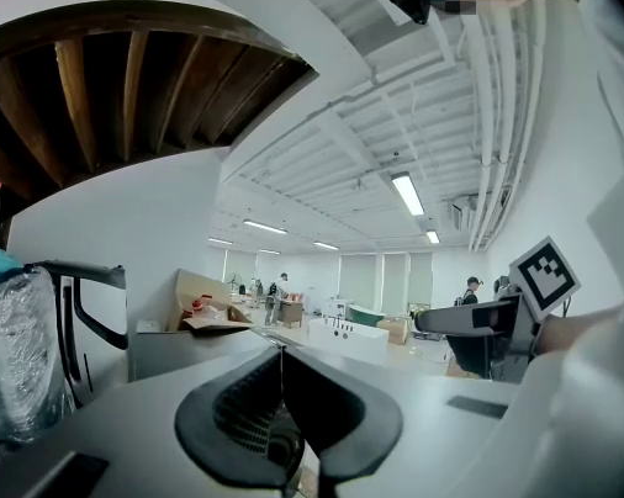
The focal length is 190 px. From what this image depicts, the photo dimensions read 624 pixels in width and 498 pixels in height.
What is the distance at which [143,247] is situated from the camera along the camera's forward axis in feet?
3.76

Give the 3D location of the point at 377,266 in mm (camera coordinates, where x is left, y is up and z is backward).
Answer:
(-2001, -525, -5611)

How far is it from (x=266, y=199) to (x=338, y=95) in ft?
6.87

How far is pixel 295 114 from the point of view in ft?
4.06

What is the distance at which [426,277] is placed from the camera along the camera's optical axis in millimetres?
5162

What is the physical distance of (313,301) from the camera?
5.99m

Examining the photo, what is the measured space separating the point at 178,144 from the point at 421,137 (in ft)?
7.55

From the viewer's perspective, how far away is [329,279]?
5.90 m

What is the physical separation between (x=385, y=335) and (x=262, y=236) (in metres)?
3.76

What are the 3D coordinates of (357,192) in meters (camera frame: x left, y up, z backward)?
(-0.729, 0.894, -2.960)

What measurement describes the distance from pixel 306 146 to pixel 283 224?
2698 millimetres

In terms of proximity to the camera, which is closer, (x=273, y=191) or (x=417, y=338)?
(x=273, y=191)

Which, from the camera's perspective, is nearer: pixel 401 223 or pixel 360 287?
pixel 401 223

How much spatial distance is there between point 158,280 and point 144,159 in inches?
41.35

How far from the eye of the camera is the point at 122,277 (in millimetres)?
787

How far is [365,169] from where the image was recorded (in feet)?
6.61

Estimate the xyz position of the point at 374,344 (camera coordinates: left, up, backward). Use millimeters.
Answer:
(-1097, -1593, -2936)

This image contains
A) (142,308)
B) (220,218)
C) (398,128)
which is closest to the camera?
(142,308)

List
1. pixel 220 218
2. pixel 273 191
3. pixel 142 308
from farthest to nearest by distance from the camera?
pixel 220 218, pixel 273 191, pixel 142 308

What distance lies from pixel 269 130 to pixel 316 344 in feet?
12.13

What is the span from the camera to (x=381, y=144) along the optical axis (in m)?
1.85

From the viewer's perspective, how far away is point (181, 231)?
1.42 metres

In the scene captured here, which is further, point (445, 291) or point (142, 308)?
point (445, 291)
